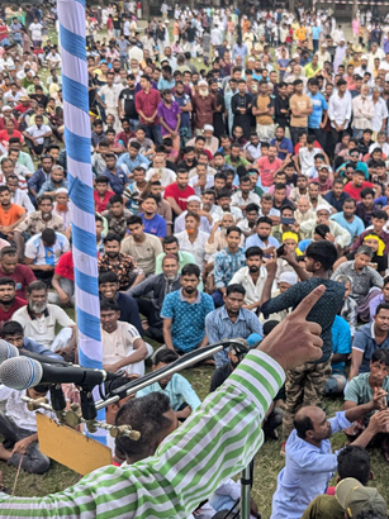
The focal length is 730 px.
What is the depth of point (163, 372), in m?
1.80
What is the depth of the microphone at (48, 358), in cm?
165.8
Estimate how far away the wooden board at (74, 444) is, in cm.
186.1
